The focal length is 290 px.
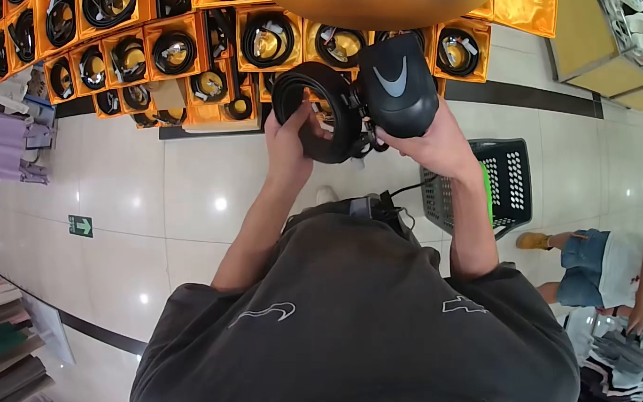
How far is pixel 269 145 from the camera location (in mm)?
357

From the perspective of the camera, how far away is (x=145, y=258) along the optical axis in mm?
1569

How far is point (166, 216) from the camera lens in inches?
61.85

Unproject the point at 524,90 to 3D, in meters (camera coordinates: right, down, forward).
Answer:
(1.447, -0.725, 1.561)

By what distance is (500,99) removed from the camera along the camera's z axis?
1.559m

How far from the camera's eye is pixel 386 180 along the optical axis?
5.415 feet

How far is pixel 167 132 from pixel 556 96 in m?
2.820

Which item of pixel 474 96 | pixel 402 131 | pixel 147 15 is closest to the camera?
pixel 402 131

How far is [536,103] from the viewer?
61.96 inches

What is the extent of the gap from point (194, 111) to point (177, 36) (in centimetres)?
64.2

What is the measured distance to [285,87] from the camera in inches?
12.90

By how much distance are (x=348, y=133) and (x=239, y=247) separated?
221 millimetres

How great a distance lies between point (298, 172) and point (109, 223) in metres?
1.878

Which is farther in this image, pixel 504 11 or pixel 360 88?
pixel 504 11

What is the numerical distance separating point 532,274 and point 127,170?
2.855 meters

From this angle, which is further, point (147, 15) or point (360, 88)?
point (147, 15)

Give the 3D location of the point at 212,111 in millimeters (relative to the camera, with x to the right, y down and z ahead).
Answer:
(-510, -406, 1229)

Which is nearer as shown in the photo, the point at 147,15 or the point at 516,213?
the point at 147,15

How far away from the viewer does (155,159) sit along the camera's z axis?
1.553 metres

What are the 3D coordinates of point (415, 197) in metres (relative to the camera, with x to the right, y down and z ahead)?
(0.527, -0.011, 1.575)

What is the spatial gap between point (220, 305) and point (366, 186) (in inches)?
55.77

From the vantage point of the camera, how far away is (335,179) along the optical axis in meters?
1.717

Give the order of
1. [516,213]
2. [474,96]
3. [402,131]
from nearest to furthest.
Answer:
[402,131] → [516,213] → [474,96]
